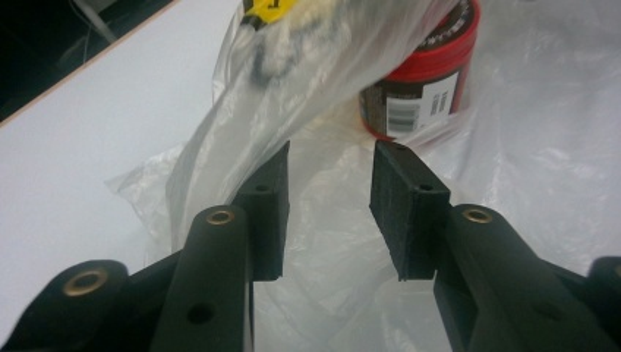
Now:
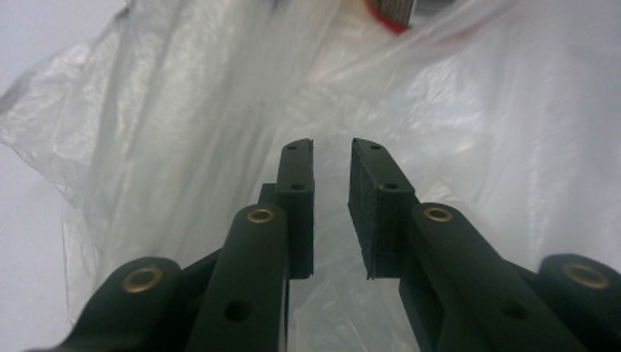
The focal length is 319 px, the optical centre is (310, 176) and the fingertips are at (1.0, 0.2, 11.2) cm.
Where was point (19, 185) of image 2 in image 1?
[119, 233]
